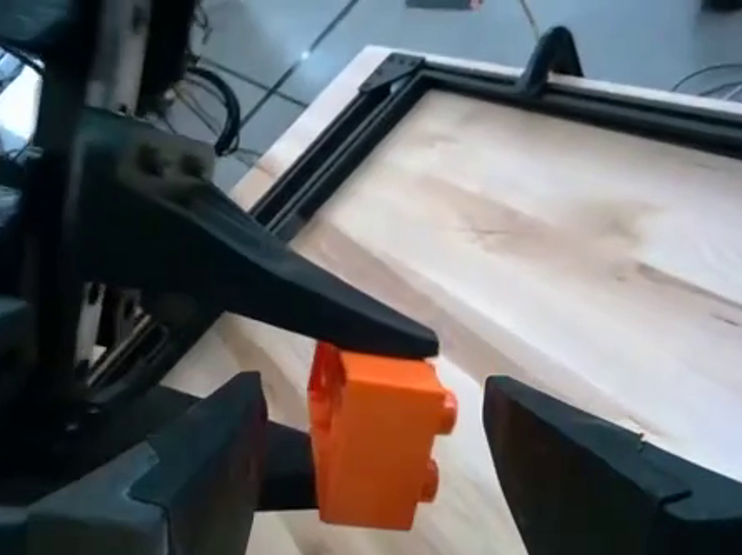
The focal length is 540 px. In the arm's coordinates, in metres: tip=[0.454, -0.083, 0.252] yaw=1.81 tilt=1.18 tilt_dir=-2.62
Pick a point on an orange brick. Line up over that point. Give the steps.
Orange brick: pixel (381, 435)
Where the gripper would land: (378, 394)
Error right in the picture ≈ -0.002 m
Error up in the picture ≈ -0.006 m
Picture right, in the arm's axes = (cos(yaw), sin(yaw)) = (cos(1.81), sin(1.81)) = (-0.237, 0.972)
Picture up, in the arm's axes = (-sin(yaw), cos(yaw)) = (-0.972, -0.237)
Move = error right × picture right + error up × picture up = -0.002 × (-0.237, 0.972) + (-0.006) × (-0.972, -0.237) = (0.006, -0.001) m
New position = tip + move = (0.454, -0.083) + (0.006, -0.001) = (0.460, -0.084) m
Length of the move = √(0.006² + (-0.001)²) = 0.006 m
Lined up before the move (within 0.02 m)? 0.006 < 0.02, so yes
